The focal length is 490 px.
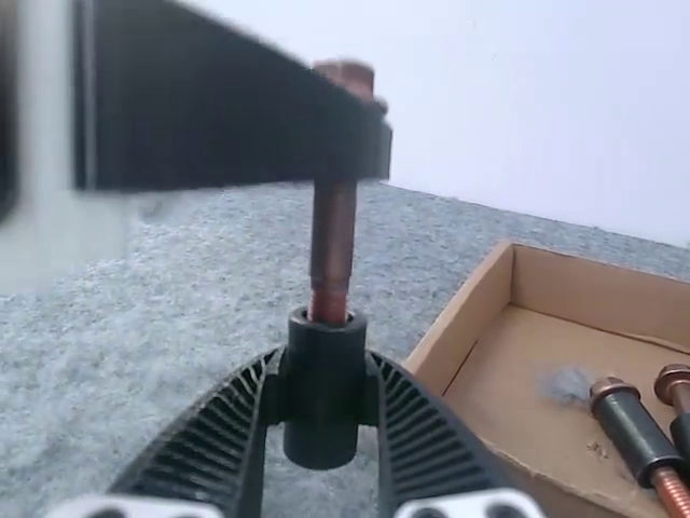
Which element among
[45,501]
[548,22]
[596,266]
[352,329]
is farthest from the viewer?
[548,22]

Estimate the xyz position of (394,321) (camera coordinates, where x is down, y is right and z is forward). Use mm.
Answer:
(37, 30, 270)

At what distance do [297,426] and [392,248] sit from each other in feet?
0.78

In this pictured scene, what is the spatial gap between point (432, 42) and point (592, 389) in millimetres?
309

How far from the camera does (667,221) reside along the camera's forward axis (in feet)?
1.19

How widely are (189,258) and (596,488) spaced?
0.26 metres

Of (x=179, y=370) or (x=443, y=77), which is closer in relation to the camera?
(x=179, y=370)

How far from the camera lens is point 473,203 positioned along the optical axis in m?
0.42

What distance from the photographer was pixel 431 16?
1.309ft

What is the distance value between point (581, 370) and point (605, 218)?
0.20m

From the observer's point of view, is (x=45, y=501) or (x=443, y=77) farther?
(x=443, y=77)

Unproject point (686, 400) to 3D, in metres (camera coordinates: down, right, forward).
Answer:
(0.058, 0.138, 0.195)

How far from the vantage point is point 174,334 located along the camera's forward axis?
0.26 m

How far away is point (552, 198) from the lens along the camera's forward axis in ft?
1.32

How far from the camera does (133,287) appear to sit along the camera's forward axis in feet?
0.99

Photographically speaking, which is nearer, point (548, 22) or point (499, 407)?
point (499, 407)

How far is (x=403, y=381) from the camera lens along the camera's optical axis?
0.364 feet

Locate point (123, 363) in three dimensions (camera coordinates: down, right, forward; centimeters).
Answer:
(5.4, -10.7, 24.2)

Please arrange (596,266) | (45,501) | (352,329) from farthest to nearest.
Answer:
(596,266), (45,501), (352,329)

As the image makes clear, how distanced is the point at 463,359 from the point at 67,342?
203 millimetres

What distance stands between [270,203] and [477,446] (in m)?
0.35

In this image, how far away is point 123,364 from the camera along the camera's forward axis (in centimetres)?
24.1

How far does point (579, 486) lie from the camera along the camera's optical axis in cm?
17.6
